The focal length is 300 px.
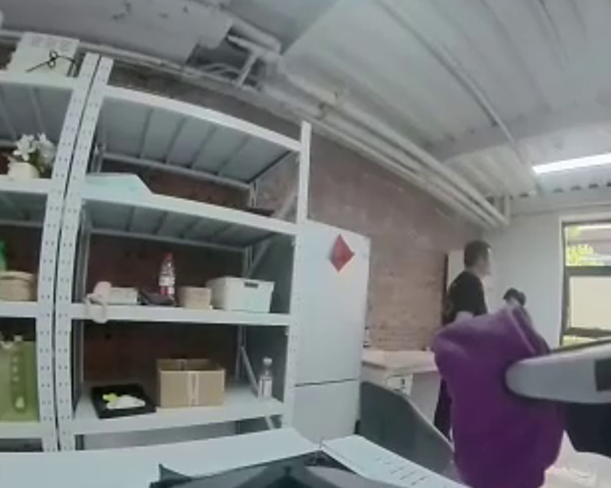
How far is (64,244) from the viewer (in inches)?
33.53

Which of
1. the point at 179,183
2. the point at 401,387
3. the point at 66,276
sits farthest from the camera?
the point at 401,387

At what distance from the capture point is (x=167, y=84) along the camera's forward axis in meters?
1.845

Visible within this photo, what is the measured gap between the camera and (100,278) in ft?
4.582

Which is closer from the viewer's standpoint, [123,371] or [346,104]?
[123,371]

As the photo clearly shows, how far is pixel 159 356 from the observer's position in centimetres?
151.4

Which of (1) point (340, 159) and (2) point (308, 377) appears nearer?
(2) point (308, 377)

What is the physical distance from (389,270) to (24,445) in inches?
118.59

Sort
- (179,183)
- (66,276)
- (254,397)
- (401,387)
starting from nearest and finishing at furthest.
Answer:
(66,276), (254,397), (179,183), (401,387)

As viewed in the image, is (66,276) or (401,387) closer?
(66,276)

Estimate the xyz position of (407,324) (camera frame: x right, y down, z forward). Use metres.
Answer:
(1.085, 0.805, 3.009)

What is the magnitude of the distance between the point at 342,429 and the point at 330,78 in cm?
258.0

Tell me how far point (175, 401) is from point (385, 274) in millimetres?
2288

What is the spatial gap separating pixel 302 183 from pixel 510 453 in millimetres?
1407

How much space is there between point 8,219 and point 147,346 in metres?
1.004

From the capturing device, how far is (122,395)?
0.999 m

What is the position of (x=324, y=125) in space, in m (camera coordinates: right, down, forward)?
(0.149, -0.912, 2.349)

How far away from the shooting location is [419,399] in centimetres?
212.1

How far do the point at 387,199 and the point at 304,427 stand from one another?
2335 millimetres

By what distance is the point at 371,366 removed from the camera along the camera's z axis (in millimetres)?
1962

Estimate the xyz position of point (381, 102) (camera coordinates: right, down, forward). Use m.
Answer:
(0.677, -1.280, 2.680)

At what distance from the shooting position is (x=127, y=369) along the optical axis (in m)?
1.387

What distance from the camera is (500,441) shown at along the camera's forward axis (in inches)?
6.60
